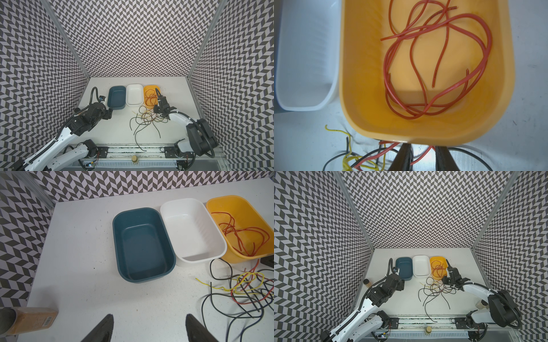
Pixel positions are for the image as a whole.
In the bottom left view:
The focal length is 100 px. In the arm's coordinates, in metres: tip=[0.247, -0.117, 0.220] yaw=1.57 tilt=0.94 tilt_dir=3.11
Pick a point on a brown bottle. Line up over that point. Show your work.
Brown bottle: at (32, 320)
Going straight down, the gripper lands at: (141, 316)
Gap right in the picture ~ -0.246 m
Gap up in the picture ~ -0.003 m
Picture right, in the arm's axes = (cos(yaw), sin(yaw)) = (cos(1.57), sin(1.57)) = (0.001, 1.000)
Picture up, in the arm's axes = (-sin(yaw), cos(yaw)) = (-1.000, 0.001)
Move = gap right * picture right + gap up * picture up = -0.246 * (0.001, 1.000) + (-0.003) * (-1.000, 0.001) = (0.003, -0.246) m
New position = tip + move = (0.247, -0.117) + (0.003, -0.246) = (0.250, -0.363) m
Length of the move = sqrt(0.003**2 + (-0.246)**2) = 0.246 m
Lined up already (within 0.02 m)? 0.246 >= 0.02, so no
